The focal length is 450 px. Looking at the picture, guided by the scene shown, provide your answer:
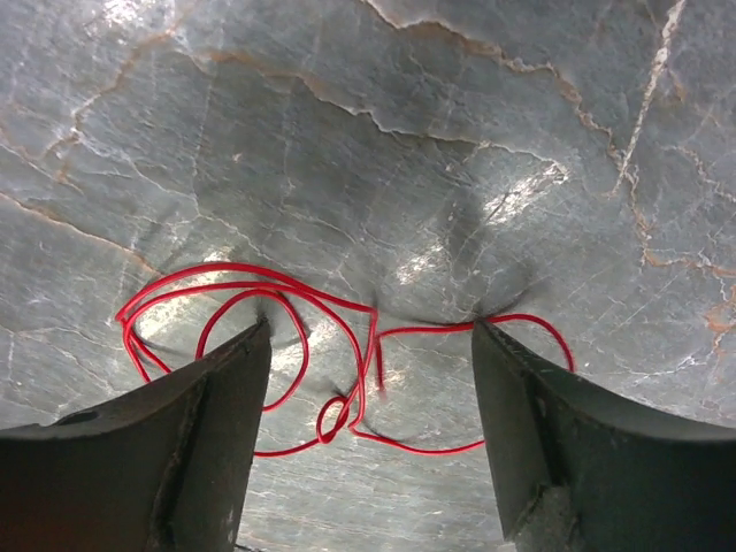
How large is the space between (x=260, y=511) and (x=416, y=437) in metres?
0.116

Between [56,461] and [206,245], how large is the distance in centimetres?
8.4

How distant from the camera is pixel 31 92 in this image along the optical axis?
0.315ft

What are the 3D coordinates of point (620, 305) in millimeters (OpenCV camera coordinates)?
(81, 9, 147)

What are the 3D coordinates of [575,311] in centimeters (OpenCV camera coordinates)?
(6.6, 1.1, 14.8)

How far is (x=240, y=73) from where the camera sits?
0.095 meters

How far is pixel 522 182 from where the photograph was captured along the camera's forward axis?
11.5cm

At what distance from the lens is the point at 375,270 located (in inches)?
5.26

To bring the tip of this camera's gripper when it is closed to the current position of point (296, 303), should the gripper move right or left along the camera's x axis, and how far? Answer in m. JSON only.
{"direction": "left", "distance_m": 0.022}

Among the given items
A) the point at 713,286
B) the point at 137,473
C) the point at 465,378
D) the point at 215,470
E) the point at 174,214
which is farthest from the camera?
the point at 465,378

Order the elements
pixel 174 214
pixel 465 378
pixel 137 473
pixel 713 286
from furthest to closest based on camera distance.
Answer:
pixel 465 378 → pixel 713 286 → pixel 174 214 → pixel 137 473

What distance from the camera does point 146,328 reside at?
0.148m

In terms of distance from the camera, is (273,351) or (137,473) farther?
(273,351)

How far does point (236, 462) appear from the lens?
0.345ft

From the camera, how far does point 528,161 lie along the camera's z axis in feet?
0.364

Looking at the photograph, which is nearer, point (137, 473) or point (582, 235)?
point (137, 473)

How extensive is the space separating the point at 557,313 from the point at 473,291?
0.032m

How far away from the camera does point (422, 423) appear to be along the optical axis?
0.193 metres

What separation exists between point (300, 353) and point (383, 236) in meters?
0.058

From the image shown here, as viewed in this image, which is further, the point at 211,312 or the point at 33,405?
the point at 33,405

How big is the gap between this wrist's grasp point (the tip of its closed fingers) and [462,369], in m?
0.042

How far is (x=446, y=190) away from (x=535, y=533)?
0.078 meters

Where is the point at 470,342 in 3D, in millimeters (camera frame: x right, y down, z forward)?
(33, 23, 157)

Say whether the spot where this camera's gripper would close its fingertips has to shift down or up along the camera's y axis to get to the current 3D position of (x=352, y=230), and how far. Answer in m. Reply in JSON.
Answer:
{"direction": "up", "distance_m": 0.032}

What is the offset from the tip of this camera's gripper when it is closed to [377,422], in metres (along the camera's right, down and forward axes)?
(0.003, 0.042, 0.042)

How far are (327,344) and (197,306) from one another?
44 millimetres

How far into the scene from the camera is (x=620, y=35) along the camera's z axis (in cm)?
9.2
